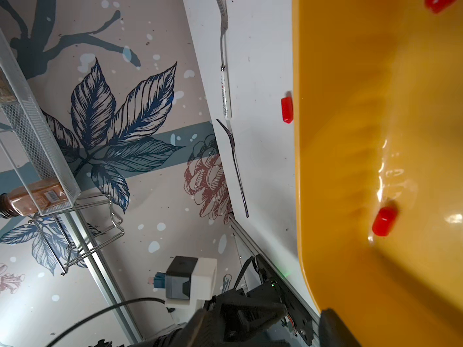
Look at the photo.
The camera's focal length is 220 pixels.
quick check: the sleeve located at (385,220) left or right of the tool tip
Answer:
For the sleeve located at (385,220), it's right.
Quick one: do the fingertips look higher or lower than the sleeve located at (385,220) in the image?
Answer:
In the image, the fingertips appear lower than the sleeve located at (385,220).
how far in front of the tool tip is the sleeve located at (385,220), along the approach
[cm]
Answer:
Still 7.0 centimeters.
